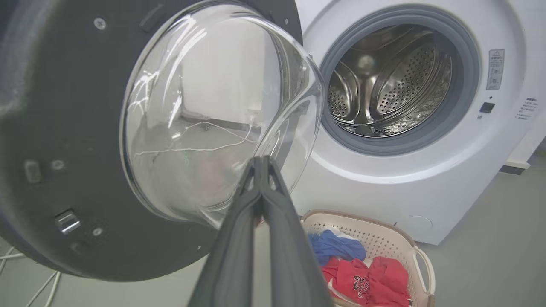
closer to viewer the surface at column 486, row 284 vs the surface at column 498, row 138	the surface at column 498, row 138
point-to-point distance the surface at column 498, row 138–the surface at column 332, row 195	41.4 cm
distance from camera to the surface at column 326, row 267	53.5 cm
distance to the surface at column 461, row 251 minus distance to the surface at column 476, row 156	18.5 cm
